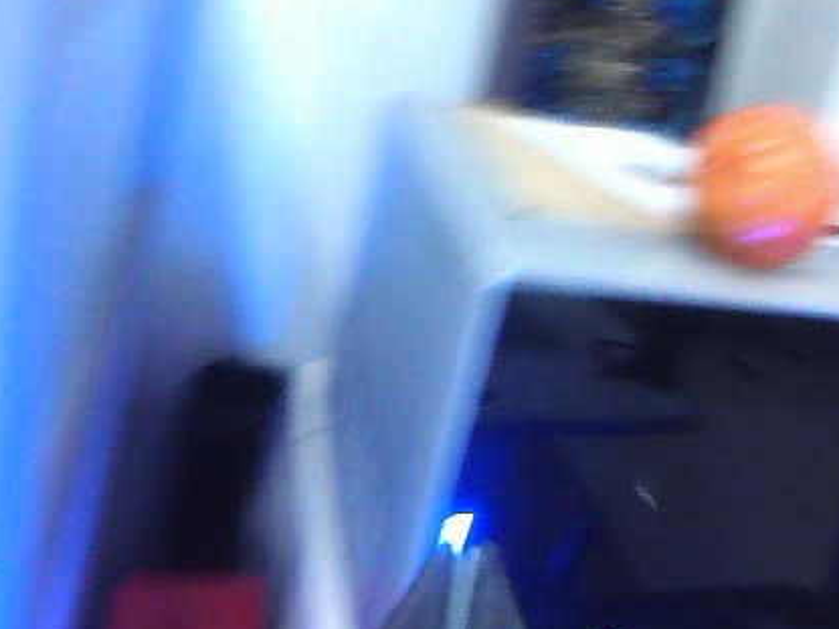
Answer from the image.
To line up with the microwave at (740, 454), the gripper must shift right.
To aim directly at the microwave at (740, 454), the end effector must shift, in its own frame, down.
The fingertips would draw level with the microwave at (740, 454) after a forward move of 0.25 m.
